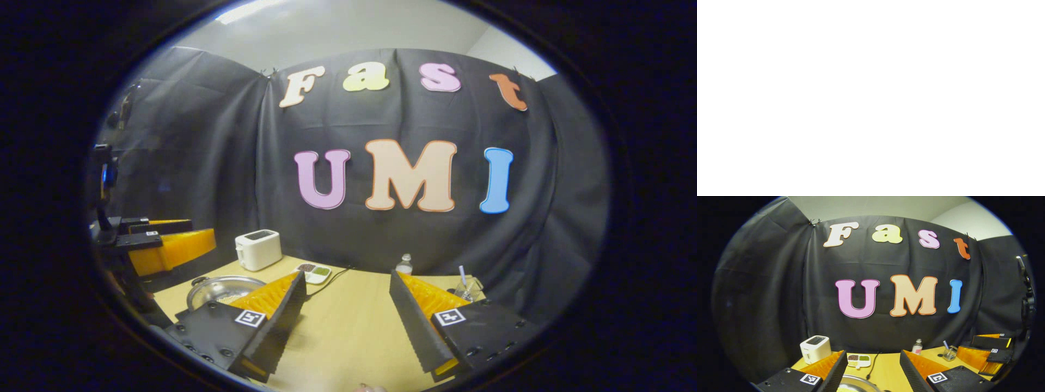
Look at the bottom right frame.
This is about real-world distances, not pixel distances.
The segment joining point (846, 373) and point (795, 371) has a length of 56.1 centimetres.
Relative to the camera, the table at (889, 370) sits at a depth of 47.0 centimetres.
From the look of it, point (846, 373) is 43.4 centimetres from the camera.
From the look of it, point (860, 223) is 78.0 centimetres from the camera.
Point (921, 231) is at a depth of 72.6 centimetres.
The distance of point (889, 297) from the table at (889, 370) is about 51.7 centimetres.
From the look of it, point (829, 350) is 62.0 centimetres from the camera.
